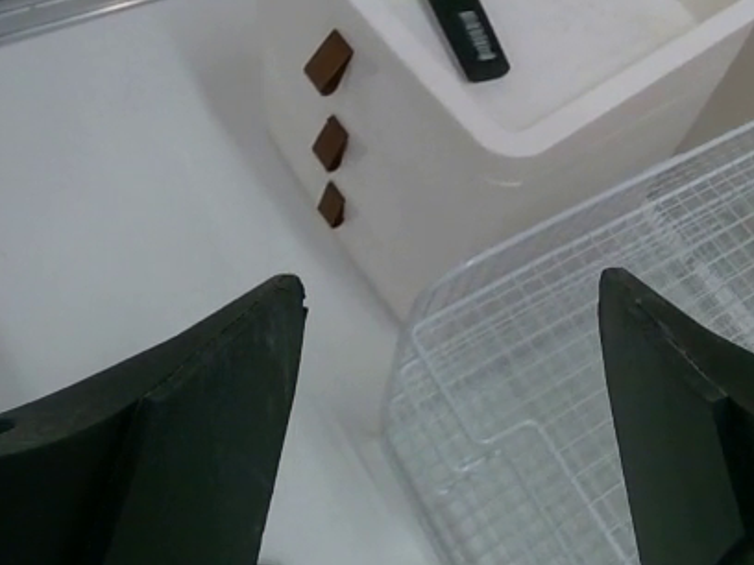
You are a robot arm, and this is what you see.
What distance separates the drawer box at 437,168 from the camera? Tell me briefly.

38.7 cm, roughly.

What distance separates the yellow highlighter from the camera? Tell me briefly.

38.2 cm, roughly.

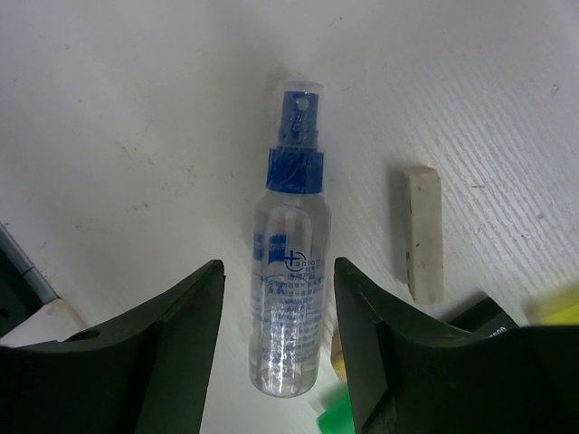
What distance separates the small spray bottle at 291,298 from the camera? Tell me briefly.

14.5 cm, roughly.

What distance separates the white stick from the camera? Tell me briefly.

13.9 cm, roughly.

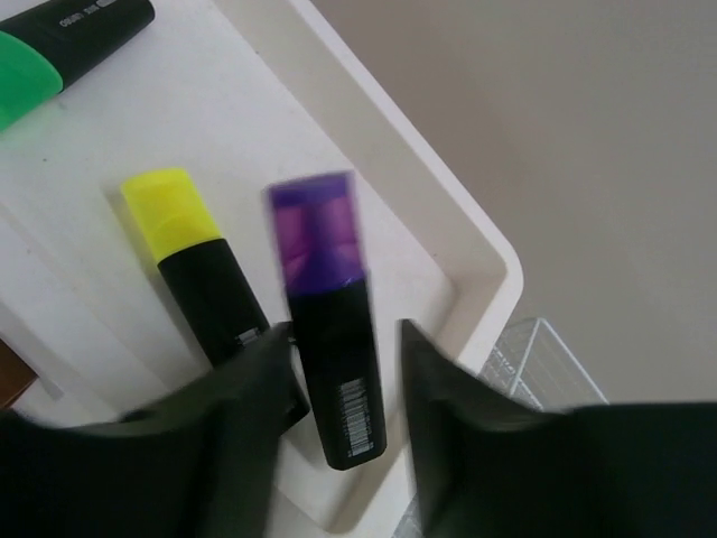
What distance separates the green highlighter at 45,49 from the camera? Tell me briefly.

15.4 cm, roughly.

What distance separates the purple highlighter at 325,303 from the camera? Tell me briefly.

12.9 cm, roughly.

